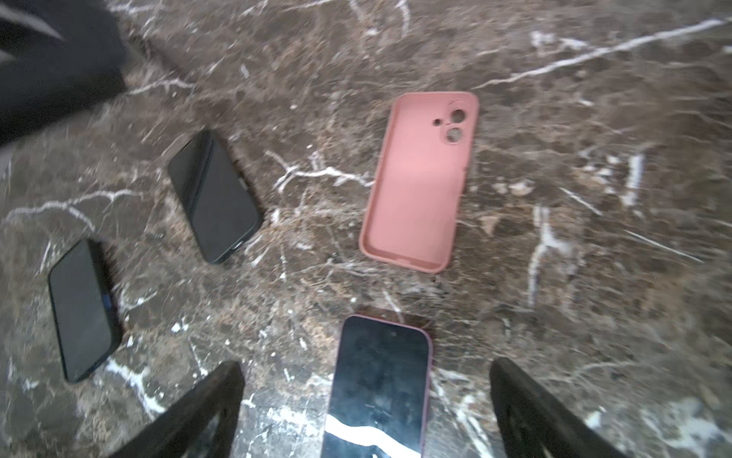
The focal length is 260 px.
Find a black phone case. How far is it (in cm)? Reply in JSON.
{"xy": [80, 363], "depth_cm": 27.5}
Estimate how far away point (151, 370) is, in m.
0.258
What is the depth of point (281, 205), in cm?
26.2
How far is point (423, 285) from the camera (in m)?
0.205
